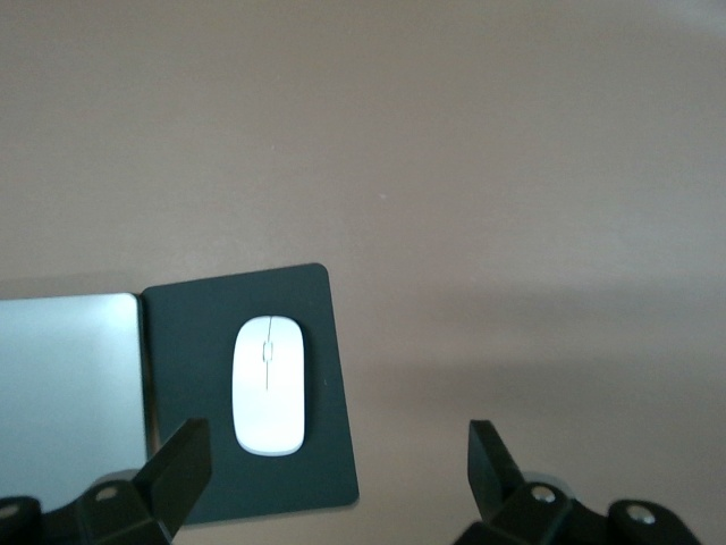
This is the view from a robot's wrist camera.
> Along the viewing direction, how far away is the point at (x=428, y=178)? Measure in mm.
Approx. 372 mm.
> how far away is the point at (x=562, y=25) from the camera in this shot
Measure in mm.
Approx. 372 mm.
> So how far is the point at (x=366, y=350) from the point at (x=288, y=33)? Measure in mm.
Approx. 279 mm.
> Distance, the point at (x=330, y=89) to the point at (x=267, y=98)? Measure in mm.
Approx. 55 mm.
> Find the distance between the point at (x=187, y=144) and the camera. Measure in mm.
Approx. 375 mm.
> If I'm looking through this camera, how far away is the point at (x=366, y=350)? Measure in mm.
Approx. 371 mm.
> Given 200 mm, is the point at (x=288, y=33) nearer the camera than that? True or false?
False.
